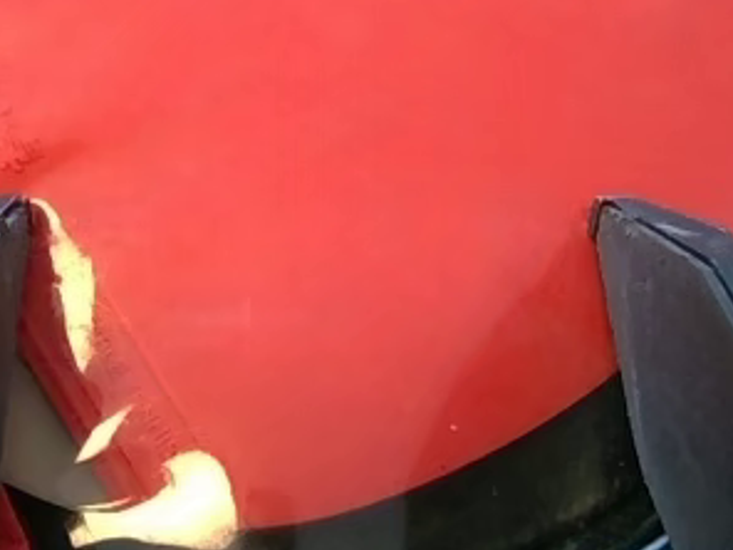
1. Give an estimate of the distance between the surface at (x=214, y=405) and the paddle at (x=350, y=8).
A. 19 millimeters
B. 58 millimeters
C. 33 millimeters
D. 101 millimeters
B.
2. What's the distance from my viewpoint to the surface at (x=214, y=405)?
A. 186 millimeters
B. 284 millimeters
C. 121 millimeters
C.
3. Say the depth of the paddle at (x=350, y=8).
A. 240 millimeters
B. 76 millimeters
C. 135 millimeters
C.
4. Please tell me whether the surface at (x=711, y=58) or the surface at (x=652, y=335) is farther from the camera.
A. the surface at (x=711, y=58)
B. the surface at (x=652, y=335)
A.
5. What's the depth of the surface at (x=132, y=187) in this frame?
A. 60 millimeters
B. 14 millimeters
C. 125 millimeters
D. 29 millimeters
C.
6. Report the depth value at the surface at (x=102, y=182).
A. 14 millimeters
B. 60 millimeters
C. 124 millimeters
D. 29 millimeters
C.
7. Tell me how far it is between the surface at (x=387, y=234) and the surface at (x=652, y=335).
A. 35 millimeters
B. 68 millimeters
A.
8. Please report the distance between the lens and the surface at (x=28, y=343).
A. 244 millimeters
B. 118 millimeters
B.
